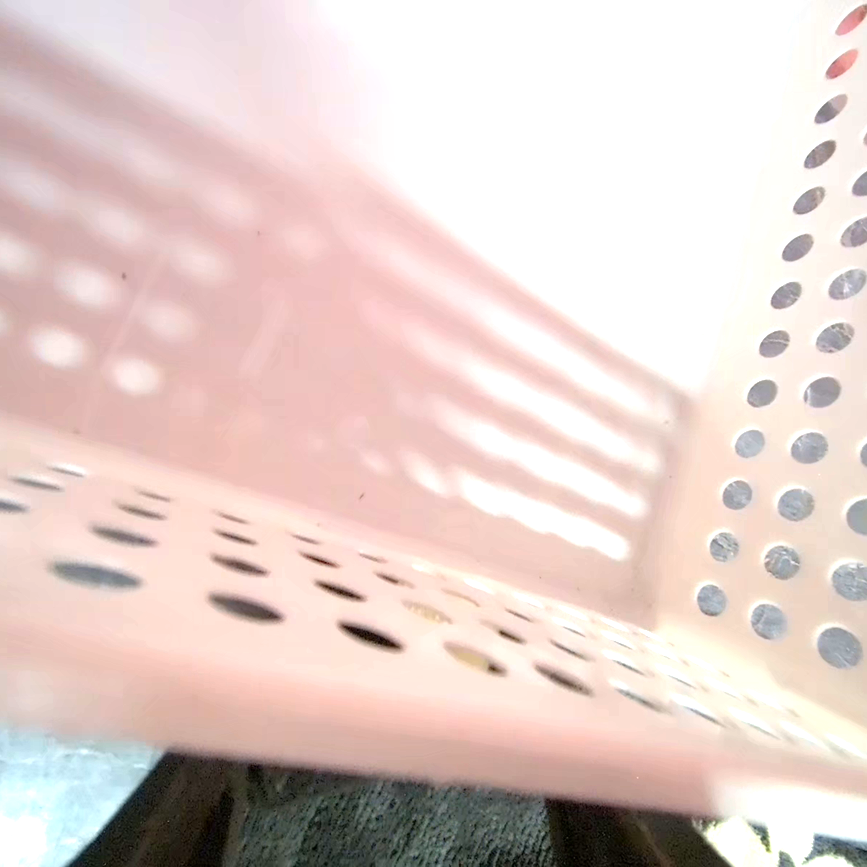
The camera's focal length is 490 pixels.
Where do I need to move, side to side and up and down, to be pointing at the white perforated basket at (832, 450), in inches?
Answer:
4.4 inches right, then 1.1 inches up
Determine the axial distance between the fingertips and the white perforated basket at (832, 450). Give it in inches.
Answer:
1.9 inches
